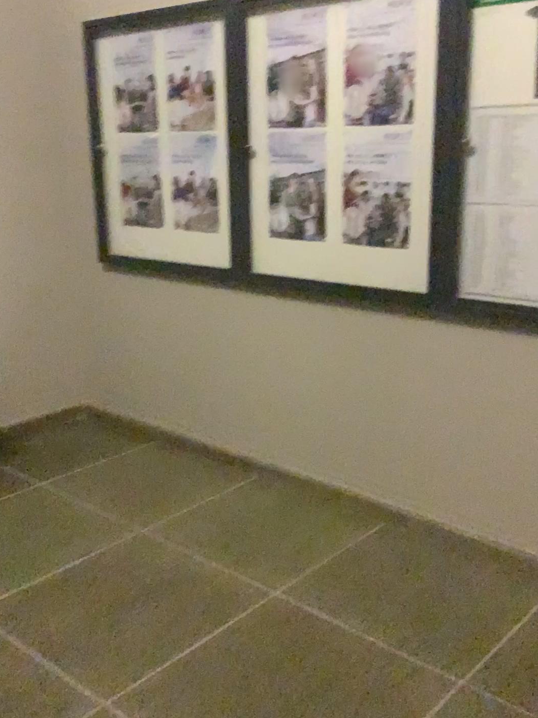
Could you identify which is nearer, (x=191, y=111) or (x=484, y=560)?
(x=484, y=560)

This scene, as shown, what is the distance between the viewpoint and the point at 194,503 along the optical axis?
3264 millimetres

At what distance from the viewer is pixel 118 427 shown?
13.5ft

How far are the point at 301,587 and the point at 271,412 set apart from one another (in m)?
1.01

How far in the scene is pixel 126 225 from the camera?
3942mm

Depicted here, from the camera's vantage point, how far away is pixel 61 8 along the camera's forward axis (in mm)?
3836

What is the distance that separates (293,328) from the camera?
11.0 feet

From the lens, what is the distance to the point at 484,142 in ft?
8.51

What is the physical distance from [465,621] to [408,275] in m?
1.19

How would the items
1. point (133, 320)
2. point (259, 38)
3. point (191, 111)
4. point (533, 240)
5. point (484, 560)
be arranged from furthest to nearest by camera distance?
point (133, 320) > point (191, 111) > point (259, 38) > point (484, 560) > point (533, 240)

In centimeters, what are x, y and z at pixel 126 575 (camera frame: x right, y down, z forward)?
(-48, 73, 275)

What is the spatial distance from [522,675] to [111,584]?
4.28 feet

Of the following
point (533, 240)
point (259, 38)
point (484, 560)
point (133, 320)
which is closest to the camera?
point (533, 240)

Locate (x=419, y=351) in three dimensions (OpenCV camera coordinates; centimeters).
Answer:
(55, -3, 296)

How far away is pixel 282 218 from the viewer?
3279mm

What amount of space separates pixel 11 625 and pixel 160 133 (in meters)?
2.19

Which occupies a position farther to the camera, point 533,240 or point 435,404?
point 435,404

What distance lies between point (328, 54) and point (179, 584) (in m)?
1.95

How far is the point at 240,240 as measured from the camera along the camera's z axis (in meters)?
3.45

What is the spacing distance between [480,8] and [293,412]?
173 centimetres

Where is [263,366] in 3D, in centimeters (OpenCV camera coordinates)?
(-2, 3, 351)

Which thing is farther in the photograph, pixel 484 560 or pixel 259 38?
pixel 259 38

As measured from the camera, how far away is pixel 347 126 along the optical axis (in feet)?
9.72
